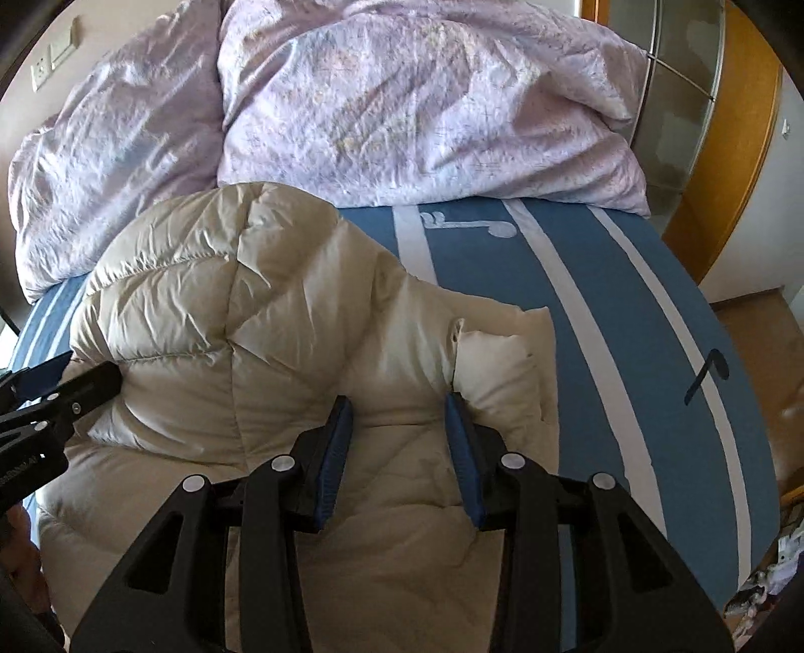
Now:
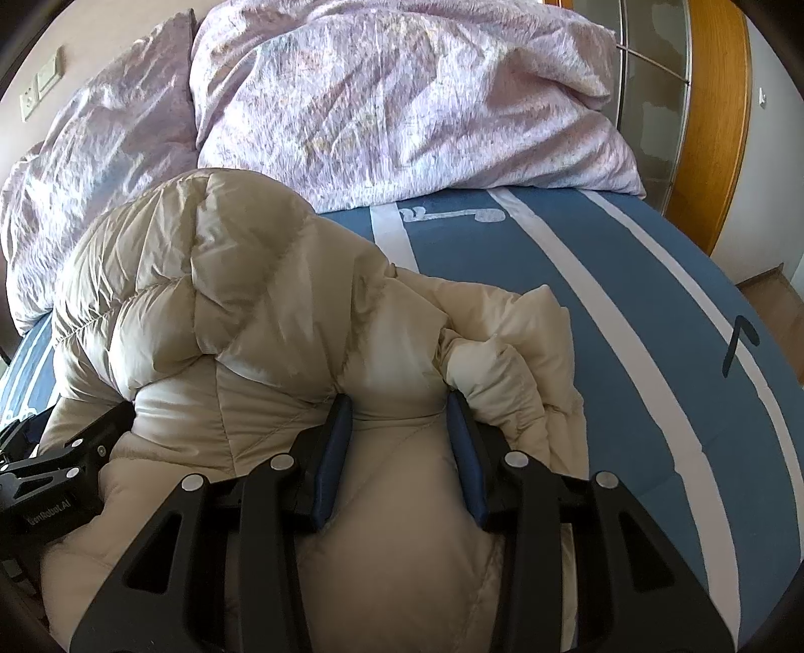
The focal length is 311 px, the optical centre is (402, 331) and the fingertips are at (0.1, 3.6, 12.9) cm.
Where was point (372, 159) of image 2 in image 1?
[398, 163]
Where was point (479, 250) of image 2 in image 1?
[489, 267]
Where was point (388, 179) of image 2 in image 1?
[412, 183]
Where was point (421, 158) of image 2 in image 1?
[445, 167]
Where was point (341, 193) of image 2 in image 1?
[367, 191]
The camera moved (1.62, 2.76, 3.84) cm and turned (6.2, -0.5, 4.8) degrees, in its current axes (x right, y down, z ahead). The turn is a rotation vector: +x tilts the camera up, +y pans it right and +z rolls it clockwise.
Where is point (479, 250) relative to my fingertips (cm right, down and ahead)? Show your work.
In image 1: (489, 267)
Lens distortion: small
With the camera's turn undone = (489, 267) rotated by (-6.2, 0.5, -4.8) degrees = (486, 294)
Shift in y = 294 − 250 = 44 px
Pixels from centre = 294 − 331 = -37 px
Depth = (focal length × move down − pixels from centre × move ahead) / shift = (311 × 2.76 − (-37) × 3.84) / 44 = (858.36 − (-142.08)) / 44 = 1000.44 / 44 = 22.7 cm
Right of the camera ≈ 5.9 cm
Down from the camera ≈ -6.1 cm
From the fingertips = (right, down, depth) − fingertips = (5.9, -6.1, 22.7) − (0.1, 3.6, 12.9) = (5.8, -9.7, 9.8) cm
Between the fingers? no
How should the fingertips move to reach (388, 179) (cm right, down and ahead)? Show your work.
In image 1: (412, 183)
Lens distortion: small
With the camera's turn undone = (412, 183) rotated by (-6.2, 0.5, -4.8) degrees = (404, 222)
Shift in y = 222 − 179 = 43 px
Pixels from centre = 222 − 331 = -109 px
Depth = (focal length × move down − pixels from centre × move ahead) / shift = (311 × 2.76 − (-109) × 3.84) / 43 = (858.36 − (-418.56)) / 43 = 1276.92 / 43 = 29.7 cm
Right of the camera ≈ -1.4 cm
Down from the camera ≈ -15.7 cm
From the fingertips = (right, down, depth) − fingertips = (-1.4, -15.7, 29.7) − (0.1, 3.6, 12.9) = (-1.5, -19.3, 16.8) cm
Between the fingers? no
